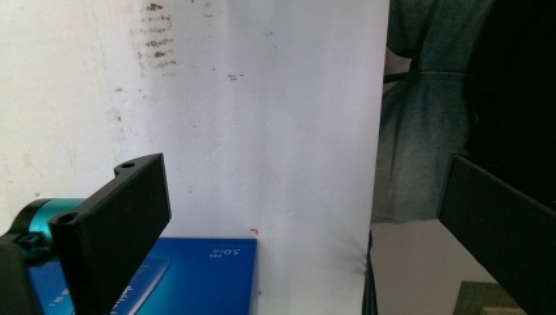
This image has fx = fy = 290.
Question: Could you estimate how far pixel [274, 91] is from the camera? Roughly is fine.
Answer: 0.31 m.

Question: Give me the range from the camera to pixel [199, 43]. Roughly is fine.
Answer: 0.30 m.

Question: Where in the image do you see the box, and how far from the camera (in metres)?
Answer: [198, 272], 0.30 m

